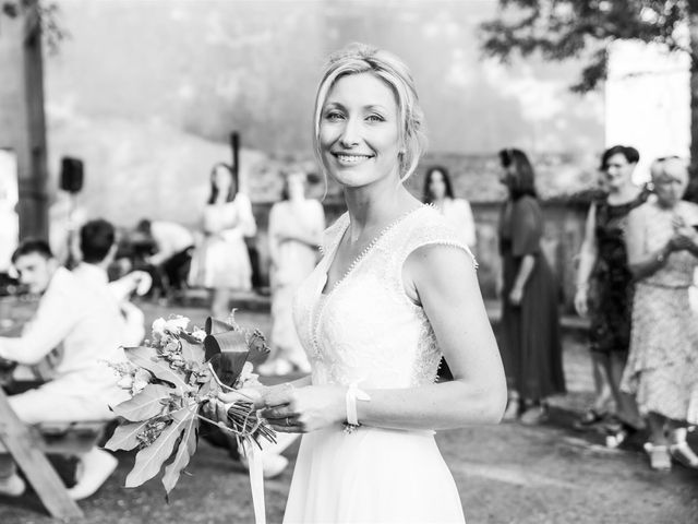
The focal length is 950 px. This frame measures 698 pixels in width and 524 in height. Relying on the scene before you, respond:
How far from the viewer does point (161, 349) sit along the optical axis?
1.99 m

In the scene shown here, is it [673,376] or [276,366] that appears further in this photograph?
[276,366]

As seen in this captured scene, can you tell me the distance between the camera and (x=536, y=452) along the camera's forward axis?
6082 millimetres

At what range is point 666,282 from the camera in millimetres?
5578

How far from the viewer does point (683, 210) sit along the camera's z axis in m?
5.58

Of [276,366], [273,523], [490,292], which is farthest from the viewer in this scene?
[490,292]

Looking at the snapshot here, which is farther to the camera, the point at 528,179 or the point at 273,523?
the point at 528,179

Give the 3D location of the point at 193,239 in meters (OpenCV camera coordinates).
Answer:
(-3.06, -0.44, 18.75)

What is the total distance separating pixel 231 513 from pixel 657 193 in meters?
3.04

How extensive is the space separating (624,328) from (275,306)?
165 inches

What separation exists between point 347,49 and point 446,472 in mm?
924

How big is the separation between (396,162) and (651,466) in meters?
4.24

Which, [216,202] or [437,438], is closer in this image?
[437,438]

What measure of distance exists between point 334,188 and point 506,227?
11.1m

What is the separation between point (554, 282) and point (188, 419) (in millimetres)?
5614

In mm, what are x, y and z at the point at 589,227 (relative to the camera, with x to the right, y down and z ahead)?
(1622, -232, 6430)

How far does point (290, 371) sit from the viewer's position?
29.8 feet

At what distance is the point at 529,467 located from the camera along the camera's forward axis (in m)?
5.74

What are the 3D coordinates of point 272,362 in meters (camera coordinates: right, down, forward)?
(-0.74, 0.97, 9.16)

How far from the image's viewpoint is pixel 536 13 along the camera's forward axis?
11.2 metres

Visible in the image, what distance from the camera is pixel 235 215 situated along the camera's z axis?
1027cm

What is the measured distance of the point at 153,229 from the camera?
17703mm

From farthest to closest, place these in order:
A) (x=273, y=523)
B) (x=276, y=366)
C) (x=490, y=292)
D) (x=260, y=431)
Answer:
(x=490, y=292)
(x=276, y=366)
(x=273, y=523)
(x=260, y=431)
